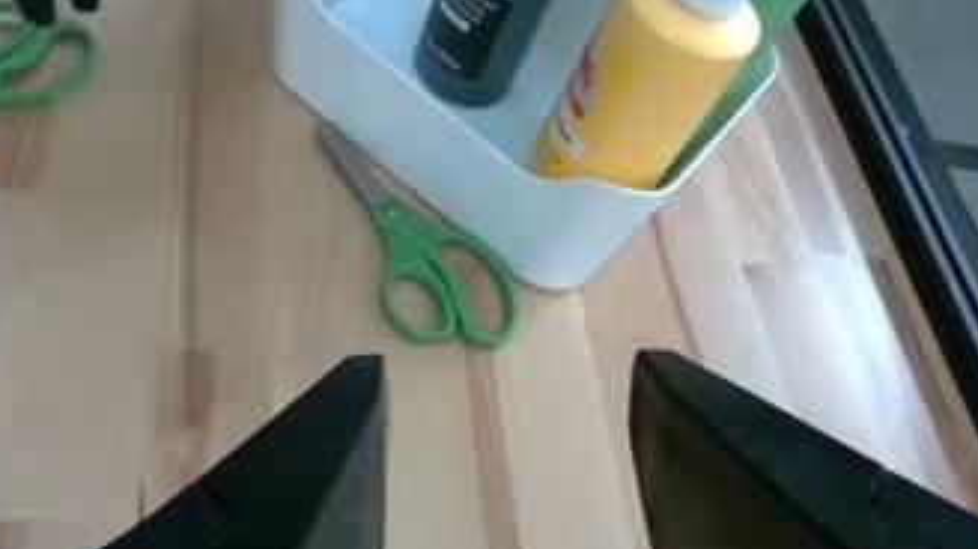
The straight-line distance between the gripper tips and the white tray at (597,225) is 270 mm.
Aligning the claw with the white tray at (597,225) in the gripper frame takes 51 mm right and 68 mm down.
